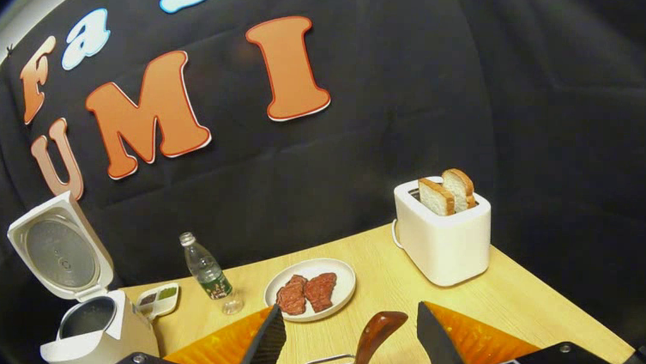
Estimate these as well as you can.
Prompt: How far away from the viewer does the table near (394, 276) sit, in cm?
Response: 50.8

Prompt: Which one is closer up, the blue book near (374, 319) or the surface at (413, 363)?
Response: Not in the image.

